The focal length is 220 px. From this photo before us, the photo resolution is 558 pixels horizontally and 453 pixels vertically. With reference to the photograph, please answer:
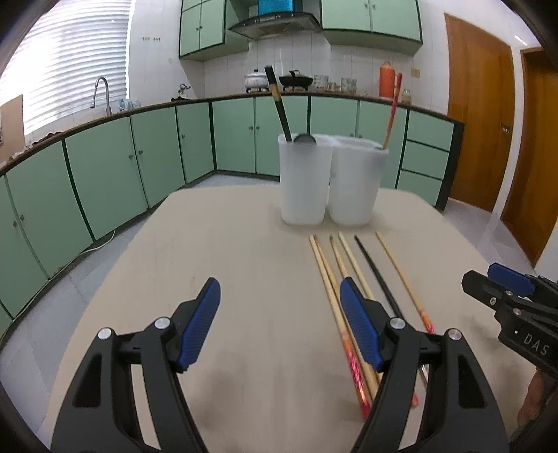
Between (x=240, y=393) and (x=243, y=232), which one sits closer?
(x=240, y=393)

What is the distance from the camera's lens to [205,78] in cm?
207.9

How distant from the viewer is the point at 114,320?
16.0 cm

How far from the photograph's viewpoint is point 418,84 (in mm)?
1330

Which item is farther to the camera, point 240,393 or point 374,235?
point 374,235

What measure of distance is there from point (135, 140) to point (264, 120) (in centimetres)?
102.4

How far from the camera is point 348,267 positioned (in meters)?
0.240

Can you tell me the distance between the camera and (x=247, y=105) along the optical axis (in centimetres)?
158.7

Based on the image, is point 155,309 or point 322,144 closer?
point 155,309

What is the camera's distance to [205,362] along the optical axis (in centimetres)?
14.2

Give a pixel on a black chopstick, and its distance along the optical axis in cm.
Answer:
(279, 104), 20.1 cm

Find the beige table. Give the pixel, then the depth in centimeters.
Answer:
(227, 244), 27.8 centimeters

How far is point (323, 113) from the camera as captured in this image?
55.19 inches

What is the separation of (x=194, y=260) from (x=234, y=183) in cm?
168.6

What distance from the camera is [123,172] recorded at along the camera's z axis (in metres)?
1.074

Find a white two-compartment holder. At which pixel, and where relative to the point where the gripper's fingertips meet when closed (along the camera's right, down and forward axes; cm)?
(324,181), offset (5.9, -9.8, 14.9)

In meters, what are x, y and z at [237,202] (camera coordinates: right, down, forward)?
(-0.078, -0.046, 0.379)

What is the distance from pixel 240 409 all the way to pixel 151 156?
1.581 meters

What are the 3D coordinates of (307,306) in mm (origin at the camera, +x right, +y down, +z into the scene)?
(26, 75, 196)

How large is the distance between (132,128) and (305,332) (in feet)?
4.911
